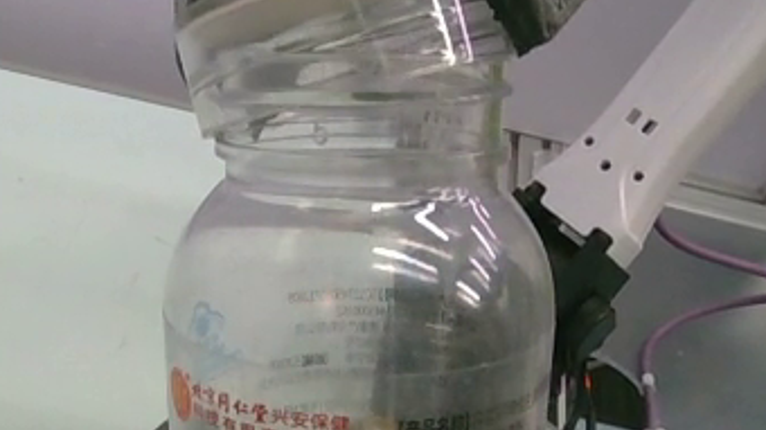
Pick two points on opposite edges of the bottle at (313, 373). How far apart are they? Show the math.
True size ≈ 4.9 cm
Edges: (170, 380), (548, 363)
Size in pixels = √((548 − 170)² + (380 − 363)²) = 378 px
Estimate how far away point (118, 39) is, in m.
0.79
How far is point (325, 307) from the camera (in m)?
0.10
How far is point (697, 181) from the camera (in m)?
0.83
